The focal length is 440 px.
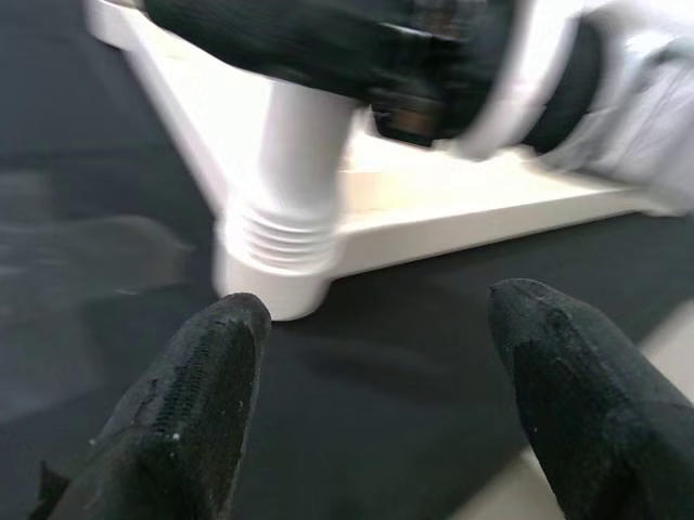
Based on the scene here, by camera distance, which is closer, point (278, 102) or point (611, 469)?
point (611, 469)

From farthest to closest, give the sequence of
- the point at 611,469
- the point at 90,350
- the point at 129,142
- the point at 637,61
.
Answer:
the point at 129,142 > the point at 90,350 > the point at 637,61 > the point at 611,469

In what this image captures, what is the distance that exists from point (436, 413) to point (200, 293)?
0.432 ft

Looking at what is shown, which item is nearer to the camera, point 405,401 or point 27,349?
point 27,349

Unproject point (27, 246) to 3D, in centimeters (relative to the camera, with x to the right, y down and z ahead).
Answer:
(-16.0, -0.9, 21.5)

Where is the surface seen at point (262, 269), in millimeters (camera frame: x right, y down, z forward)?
(-39, 2, 195)

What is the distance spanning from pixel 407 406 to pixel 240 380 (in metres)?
0.150

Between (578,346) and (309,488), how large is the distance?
0.140 meters

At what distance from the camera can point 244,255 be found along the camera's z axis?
195 mm

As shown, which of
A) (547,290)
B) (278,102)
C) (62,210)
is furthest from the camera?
(62,210)

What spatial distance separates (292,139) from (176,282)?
106 millimetres

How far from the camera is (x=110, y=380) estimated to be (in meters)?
0.179

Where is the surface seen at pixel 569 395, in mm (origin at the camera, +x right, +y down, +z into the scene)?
(34, 21, 69)

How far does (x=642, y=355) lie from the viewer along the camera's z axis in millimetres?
67

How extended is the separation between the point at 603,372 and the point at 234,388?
0.193 ft

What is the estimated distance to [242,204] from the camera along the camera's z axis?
189mm

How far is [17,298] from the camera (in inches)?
7.67

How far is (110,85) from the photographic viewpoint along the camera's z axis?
33.9cm

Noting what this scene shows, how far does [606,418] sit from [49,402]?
0.187m

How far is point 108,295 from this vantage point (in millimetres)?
208

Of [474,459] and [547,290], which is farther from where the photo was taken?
[474,459]

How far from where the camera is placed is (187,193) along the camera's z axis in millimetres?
274

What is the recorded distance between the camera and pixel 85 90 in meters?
0.325
